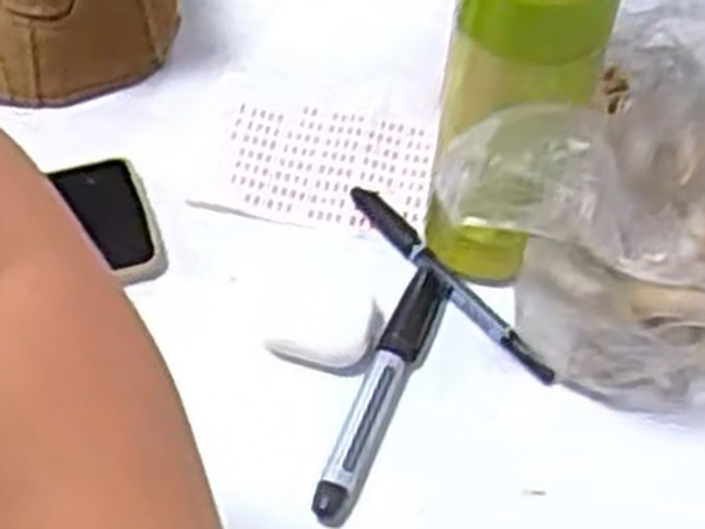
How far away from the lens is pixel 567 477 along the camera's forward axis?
0.552m

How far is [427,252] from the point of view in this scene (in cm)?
62.0

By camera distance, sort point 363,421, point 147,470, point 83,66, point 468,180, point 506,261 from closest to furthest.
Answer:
point 147,470, point 468,180, point 363,421, point 506,261, point 83,66

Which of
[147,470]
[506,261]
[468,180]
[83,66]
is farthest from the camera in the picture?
[83,66]

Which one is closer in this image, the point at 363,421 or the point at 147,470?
the point at 147,470

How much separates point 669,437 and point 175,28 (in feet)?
1.146

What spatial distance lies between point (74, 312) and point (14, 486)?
4.6 cm

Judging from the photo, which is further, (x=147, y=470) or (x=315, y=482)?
(x=315, y=482)

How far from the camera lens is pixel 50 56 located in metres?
0.662

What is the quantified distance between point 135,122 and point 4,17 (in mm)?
91

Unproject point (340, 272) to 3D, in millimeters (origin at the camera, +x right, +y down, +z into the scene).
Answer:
(-7, 4, 611)

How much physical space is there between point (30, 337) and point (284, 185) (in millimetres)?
365

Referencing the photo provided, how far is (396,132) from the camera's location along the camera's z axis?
0.675 m

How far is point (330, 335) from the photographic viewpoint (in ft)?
1.917

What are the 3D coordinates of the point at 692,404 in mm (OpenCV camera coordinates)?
(156, 64, 574)

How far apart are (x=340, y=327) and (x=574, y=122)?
15.5 cm

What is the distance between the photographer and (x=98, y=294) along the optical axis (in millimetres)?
315

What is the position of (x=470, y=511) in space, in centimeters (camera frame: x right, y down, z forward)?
(5.1, 10.8, 53.9)

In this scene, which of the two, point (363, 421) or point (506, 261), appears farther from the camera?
point (506, 261)

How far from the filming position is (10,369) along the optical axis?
291 mm

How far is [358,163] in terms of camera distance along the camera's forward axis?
0.658 m

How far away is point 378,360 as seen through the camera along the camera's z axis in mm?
573

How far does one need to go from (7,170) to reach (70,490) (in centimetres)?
8.2
